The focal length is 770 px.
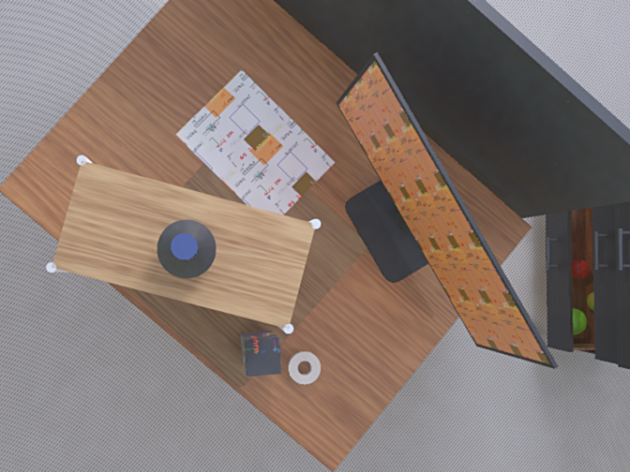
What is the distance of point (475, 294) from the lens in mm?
1485

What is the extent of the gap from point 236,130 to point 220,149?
56mm

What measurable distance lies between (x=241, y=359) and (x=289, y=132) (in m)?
0.521

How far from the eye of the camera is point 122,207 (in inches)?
45.50

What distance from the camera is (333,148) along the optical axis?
175.7 cm

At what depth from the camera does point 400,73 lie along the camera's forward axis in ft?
5.677

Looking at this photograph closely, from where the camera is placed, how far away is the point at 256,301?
3.866 feet

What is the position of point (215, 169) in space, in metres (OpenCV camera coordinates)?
(-0.223, -0.150, 1.716)

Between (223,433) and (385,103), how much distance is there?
1.515 meters

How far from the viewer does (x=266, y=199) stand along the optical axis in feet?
5.675

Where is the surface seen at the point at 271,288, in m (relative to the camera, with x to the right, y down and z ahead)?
(-0.067, 0.081, 1.182)

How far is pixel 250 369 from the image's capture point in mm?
1525

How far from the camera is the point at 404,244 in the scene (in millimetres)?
1761

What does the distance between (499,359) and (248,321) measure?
1247 mm

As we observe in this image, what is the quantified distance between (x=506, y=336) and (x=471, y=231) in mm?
253

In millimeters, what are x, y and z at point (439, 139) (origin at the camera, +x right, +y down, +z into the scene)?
(305, -239, 1908)

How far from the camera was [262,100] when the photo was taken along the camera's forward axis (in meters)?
1.738

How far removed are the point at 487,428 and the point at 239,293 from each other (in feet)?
5.656
